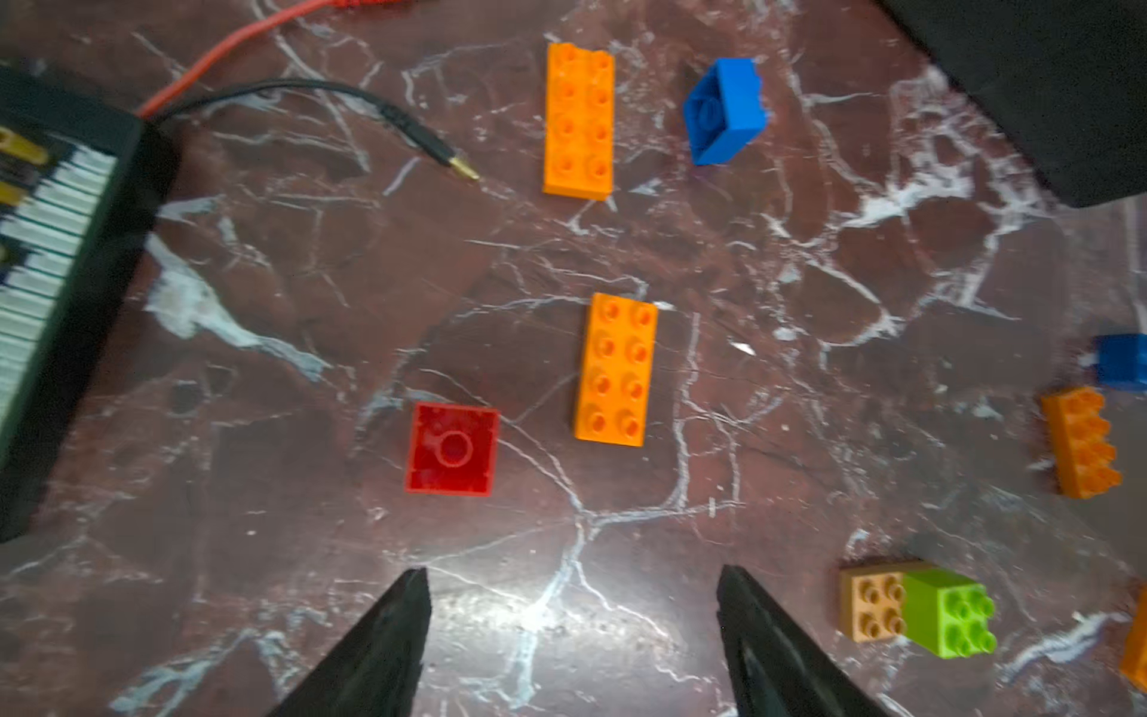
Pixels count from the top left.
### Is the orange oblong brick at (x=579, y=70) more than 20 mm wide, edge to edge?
yes

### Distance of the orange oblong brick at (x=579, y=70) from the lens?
18.8 cm

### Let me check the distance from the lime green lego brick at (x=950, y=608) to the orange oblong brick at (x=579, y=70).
30.8 cm

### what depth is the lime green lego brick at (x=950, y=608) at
20.1 cm

